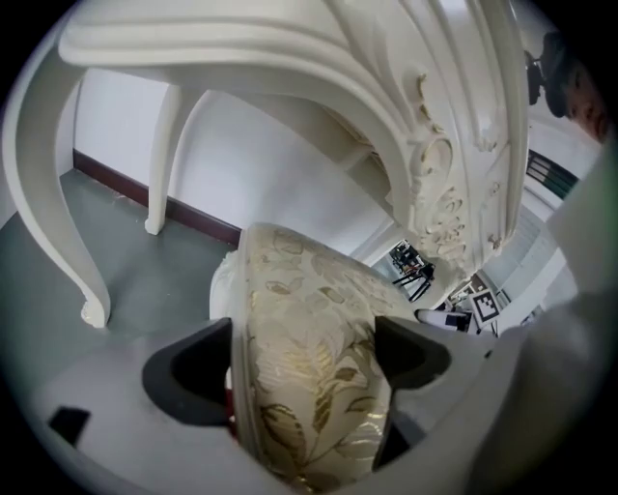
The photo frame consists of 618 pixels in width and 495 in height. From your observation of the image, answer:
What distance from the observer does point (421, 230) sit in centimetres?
12.9

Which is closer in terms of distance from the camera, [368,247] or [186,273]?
[186,273]

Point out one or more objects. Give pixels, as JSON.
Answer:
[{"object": "curved leg", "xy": [48, 192]}]

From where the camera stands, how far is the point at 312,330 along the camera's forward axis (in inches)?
3.35

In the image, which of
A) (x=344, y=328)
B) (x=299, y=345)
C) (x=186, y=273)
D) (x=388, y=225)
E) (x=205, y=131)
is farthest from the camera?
(x=388, y=225)

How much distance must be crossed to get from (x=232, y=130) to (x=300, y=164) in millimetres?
248

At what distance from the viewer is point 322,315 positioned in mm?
96

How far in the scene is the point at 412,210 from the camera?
4.36 inches

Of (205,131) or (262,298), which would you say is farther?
(205,131)

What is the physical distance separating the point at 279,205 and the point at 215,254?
326mm

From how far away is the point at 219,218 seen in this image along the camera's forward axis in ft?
1.757

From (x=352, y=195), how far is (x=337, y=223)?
0.145 m

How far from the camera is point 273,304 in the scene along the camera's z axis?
0.295 ft

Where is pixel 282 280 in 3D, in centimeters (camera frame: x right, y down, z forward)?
(-1.9, 2.5, 10.5)

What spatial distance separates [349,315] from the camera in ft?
0.337

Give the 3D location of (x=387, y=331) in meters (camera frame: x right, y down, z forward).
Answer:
(0.050, 0.053, 0.078)

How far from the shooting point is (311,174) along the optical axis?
491 mm

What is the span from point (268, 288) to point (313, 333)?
0.137 feet
